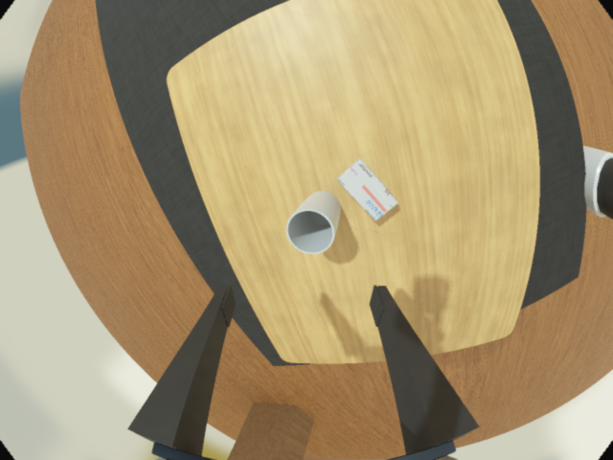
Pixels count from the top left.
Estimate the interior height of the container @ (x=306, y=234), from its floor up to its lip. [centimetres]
5.9 cm.

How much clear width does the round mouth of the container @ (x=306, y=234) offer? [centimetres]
3.7 cm.

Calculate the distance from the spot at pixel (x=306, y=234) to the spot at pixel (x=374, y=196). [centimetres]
7.4 cm.

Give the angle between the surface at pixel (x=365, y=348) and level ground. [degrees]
0 deg.

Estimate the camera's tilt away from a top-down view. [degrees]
28 deg.

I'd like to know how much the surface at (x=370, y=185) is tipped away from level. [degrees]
0 deg.

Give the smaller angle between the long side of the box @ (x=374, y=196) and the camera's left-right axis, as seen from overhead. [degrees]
44 deg.

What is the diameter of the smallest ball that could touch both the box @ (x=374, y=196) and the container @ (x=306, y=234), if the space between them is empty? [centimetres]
1.6 cm.

